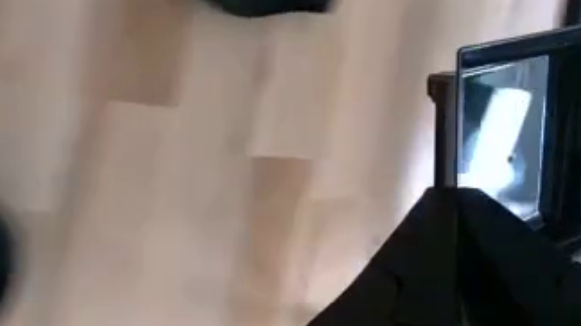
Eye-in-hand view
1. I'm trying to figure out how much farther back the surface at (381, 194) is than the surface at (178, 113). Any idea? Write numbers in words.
eight centimetres
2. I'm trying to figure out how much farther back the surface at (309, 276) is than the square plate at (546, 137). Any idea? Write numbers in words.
twenty-one centimetres
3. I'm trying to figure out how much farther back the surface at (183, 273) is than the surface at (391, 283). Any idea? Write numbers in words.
twenty-three centimetres
